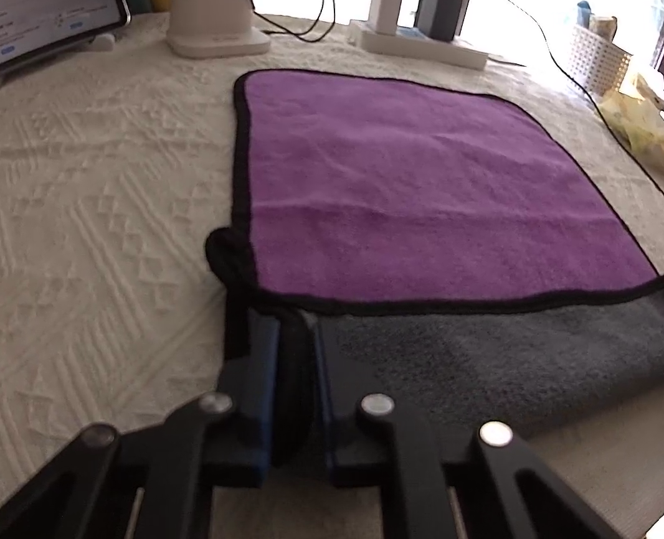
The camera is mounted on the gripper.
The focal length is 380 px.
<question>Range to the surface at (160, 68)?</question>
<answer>~27.9 centimeters</answer>
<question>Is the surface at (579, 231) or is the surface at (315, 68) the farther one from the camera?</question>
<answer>the surface at (315, 68)</answer>
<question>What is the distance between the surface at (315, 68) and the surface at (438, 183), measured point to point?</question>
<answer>~19.3 centimeters</answer>
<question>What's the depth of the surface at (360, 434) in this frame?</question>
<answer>~7.4 centimeters</answer>
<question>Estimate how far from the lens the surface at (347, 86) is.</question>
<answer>~29.6 centimeters</answer>
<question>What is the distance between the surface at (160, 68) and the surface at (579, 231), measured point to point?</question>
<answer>~36.1 centimeters</answer>
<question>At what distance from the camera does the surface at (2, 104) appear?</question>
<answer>~20.9 centimeters</answer>
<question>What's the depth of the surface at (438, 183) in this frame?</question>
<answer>~22.1 centimeters</answer>
